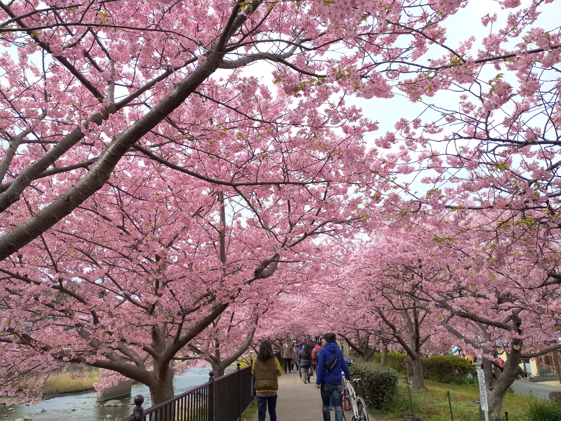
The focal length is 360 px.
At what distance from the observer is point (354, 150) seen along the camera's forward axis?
19.0 feet

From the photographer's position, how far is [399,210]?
605 cm

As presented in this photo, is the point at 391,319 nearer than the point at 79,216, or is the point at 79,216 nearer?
the point at 79,216

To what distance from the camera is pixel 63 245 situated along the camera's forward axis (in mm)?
6816

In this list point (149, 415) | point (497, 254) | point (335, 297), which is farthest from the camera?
point (335, 297)

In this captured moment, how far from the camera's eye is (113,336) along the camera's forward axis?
676 centimetres

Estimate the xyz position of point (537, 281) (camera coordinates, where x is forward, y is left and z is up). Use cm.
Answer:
(831, -596, -164)

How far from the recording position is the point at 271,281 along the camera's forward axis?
10227mm

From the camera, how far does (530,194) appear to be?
4.32 m

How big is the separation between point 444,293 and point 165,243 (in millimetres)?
8380

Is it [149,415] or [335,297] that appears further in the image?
[335,297]

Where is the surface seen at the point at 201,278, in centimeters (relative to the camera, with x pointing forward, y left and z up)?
(733, 162, -140)

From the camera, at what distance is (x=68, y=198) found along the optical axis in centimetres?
332

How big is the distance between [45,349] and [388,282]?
10.2 meters

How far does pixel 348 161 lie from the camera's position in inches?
225

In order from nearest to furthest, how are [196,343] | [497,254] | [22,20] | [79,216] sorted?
[22,20] → [497,254] → [79,216] → [196,343]

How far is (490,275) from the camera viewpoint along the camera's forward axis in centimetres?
842

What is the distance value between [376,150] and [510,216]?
240 cm

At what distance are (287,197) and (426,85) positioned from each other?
342 centimetres

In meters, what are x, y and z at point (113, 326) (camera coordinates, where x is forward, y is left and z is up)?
(7.01, 3.27, -2.26)

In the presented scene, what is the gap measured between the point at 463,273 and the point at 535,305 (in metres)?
1.76

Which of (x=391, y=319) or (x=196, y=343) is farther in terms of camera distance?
(x=391, y=319)

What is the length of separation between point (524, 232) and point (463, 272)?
523 centimetres
